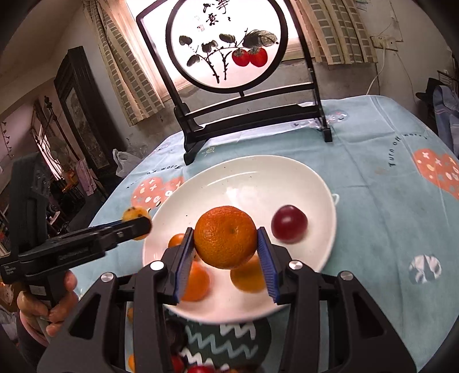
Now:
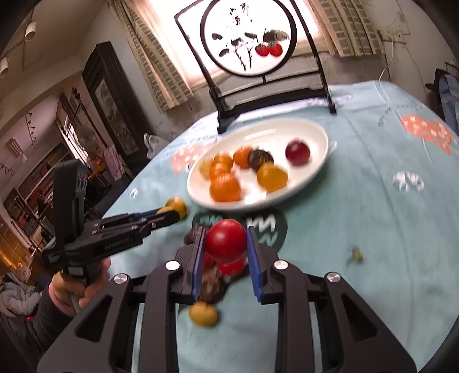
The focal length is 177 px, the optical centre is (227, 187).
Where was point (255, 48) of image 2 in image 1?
[232, 54]
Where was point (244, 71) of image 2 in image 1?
[217, 83]
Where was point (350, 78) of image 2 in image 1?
[336, 87]
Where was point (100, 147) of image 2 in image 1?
[72, 160]
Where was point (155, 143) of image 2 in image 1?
[124, 160]
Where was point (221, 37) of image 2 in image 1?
[190, 41]
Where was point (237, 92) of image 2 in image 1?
[208, 110]
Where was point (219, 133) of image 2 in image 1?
[186, 164]
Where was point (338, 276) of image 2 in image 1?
on the gripper
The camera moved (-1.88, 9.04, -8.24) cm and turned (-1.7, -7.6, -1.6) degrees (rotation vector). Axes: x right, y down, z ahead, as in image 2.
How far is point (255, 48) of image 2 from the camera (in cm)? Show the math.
Same point in image 1: (232, 54)
Lens distortion: too large to triangulate
Estimated depth ~ 37.5 cm
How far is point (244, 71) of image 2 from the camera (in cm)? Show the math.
Same point in image 1: (217, 83)
Lens distortion: too large to triangulate
Estimated depth ~ 44.9 cm
